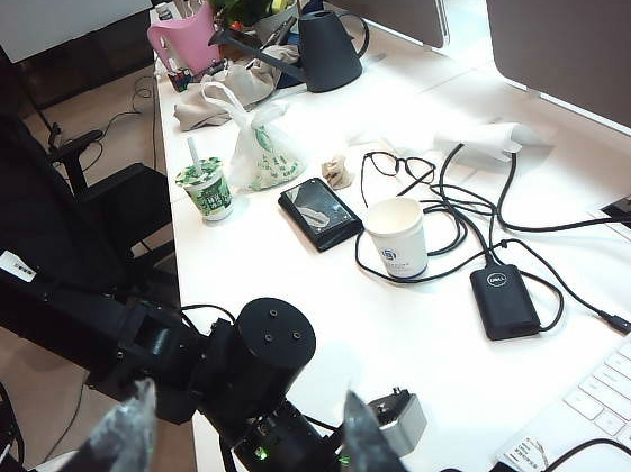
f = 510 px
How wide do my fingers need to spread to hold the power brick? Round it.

It's about 5 cm across.

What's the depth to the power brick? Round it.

The power brick sits about 56 cm away.

